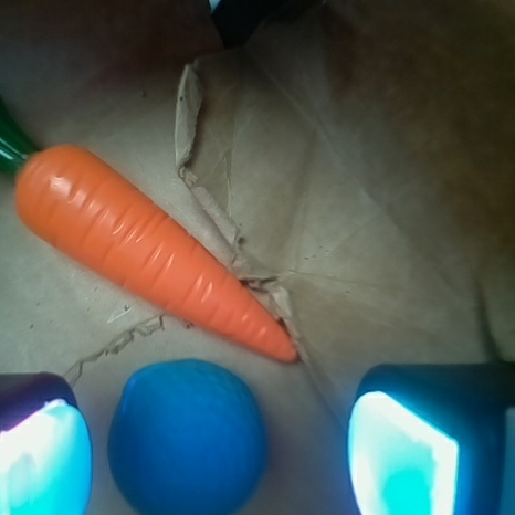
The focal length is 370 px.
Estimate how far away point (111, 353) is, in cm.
11.7
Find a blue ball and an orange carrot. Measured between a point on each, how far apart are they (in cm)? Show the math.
Blue ball: pixel (188, 431), depth: about 8.3 cm
Orange carrot: pixel (73, 199), depth: about 9.8 cm
Difference in the image plane: about 6.4 cm
Depth difference = 9.8 - 8.3 = 1.5 cm
Straight-line distance = sqrt(difference in the image plane^2 + depth difference^2) = sqrt(6.4^2 + 1.5^2) = 6.6 cm
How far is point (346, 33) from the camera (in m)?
0.107
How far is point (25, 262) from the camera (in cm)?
12.0
